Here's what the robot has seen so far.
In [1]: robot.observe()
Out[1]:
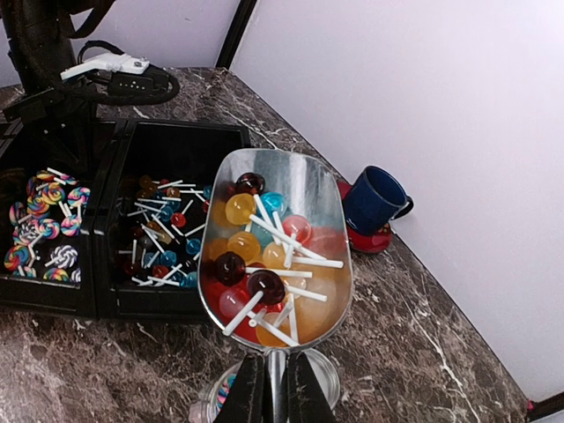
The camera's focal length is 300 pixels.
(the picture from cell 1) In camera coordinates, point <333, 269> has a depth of 0.12 m.
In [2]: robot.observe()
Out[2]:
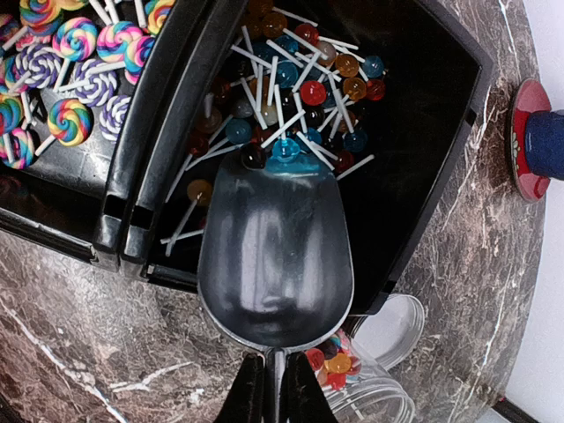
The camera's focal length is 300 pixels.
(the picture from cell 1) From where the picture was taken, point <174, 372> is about 0.25 m away.
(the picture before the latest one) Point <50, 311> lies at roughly 0.17 m from the camera.
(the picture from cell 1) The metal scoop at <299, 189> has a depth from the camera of 0.15 m.
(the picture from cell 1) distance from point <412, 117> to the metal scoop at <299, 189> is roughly 0.44 m
